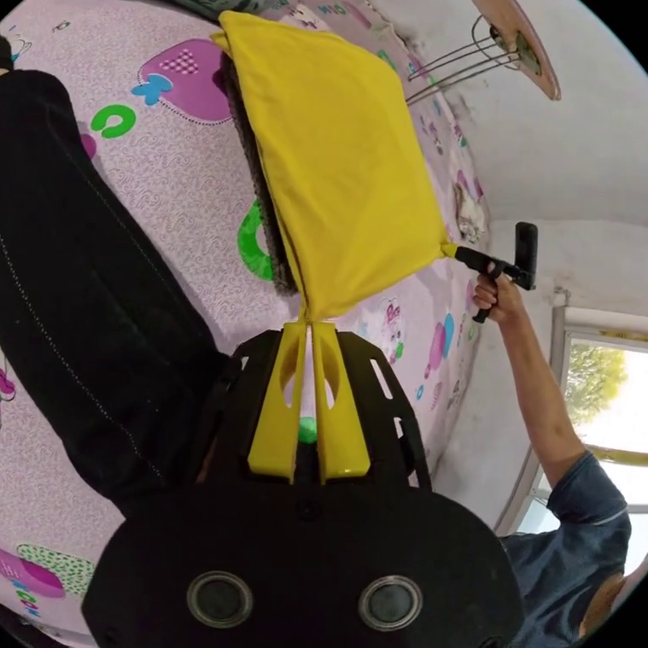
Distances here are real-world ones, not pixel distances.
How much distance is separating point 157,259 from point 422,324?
0.492 m

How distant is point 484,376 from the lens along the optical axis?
2.947 ft

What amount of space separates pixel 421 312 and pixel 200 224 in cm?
44.9

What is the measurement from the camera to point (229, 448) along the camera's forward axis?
0.062m

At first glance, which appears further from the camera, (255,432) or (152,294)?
(152,294)

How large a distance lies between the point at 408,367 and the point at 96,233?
51.3 cm

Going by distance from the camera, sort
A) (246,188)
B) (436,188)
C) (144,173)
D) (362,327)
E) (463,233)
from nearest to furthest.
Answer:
(144,173) < (246,188) < (362,327) < (436,188) < (463,233)

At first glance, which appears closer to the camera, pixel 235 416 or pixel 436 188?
pixel 235 416

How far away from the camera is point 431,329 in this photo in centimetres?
54.6

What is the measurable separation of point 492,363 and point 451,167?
784 millimetres

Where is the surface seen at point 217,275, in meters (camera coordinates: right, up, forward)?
(-0.089, 0.042, 0.187)

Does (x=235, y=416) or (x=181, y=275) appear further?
(x=181, y=275)

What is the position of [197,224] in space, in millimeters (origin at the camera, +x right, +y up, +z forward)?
(-102, 82, 169)

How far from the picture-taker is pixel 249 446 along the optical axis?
0.210 ft

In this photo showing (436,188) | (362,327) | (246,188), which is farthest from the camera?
(436,188)

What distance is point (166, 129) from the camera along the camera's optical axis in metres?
0.133

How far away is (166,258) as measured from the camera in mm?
155

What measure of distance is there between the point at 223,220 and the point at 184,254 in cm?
4.6

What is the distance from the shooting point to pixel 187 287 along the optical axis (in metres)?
0.170

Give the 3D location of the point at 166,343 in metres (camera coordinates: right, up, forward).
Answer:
(-0.112, -0.014, 0.148)

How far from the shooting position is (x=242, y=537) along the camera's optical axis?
0.124 ft

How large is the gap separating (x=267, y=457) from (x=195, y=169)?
0.216 meters

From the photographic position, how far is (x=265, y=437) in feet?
0.220
